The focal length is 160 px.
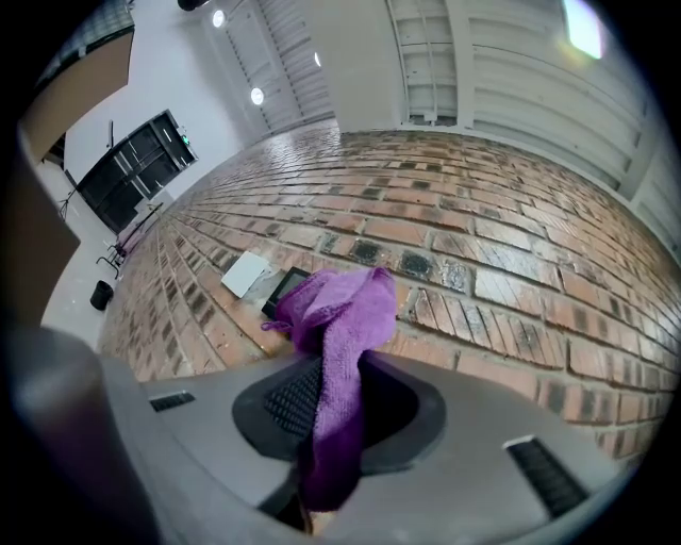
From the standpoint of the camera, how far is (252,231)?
40.3 centimetres

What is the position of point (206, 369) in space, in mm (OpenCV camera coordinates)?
(-225, 169, 198)

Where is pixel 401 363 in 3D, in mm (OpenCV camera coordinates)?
(33, 50, 75)

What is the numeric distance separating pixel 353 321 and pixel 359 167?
0.533 metres

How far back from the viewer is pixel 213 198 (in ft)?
2.834

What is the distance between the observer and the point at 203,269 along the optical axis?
1.222ft

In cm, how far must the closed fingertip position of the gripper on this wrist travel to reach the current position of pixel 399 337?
10.3

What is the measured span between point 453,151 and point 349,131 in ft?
2.583

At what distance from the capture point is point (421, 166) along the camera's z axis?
1.297 ft

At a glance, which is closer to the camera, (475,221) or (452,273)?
(452,273)

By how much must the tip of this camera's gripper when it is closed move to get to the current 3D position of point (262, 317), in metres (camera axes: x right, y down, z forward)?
(-0.116, 0.022, 0.127)

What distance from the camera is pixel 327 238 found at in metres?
0.302

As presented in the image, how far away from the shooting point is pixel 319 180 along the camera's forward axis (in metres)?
0.485

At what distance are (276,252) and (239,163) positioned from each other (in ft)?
6.852

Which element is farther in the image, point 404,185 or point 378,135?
point 378,135

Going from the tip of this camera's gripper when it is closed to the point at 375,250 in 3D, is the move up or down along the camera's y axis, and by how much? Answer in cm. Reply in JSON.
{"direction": "up", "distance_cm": 8.4}

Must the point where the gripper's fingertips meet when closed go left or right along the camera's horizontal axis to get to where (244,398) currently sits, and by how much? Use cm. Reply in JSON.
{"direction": "left", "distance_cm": 2.8}

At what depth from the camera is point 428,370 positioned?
0.213 feet

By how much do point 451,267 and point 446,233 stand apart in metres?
0.072

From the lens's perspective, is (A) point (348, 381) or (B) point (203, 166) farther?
(B) point (203, 166)

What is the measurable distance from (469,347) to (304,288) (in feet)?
0.615

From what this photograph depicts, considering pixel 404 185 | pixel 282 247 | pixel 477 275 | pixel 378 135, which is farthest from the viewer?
pixel 378 135

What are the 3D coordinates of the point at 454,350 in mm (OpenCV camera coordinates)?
(127, 89, 144)

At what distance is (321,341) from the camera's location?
9.6cm

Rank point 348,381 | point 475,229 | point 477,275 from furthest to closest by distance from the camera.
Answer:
point 475,229 → point 477,275 → point 348,381

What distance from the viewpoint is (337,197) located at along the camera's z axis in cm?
38.6

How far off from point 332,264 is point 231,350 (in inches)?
8.51
